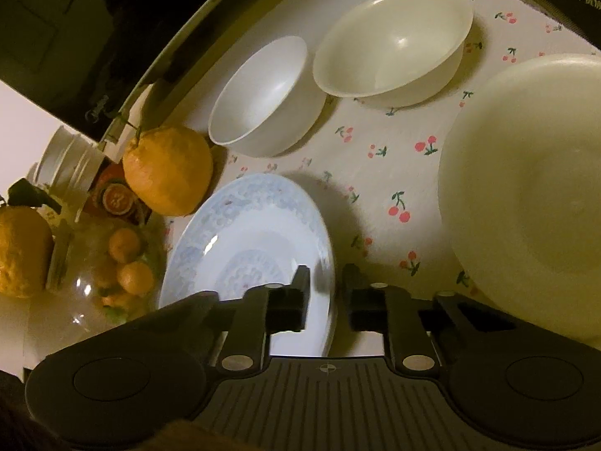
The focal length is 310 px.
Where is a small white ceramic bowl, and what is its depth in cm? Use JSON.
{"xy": [262, 98], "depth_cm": 28.6}
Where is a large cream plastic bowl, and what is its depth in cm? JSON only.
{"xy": [556, 194], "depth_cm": 11.9}
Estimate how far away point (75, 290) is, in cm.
23.8
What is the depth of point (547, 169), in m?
0.124
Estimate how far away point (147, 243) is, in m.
0.300
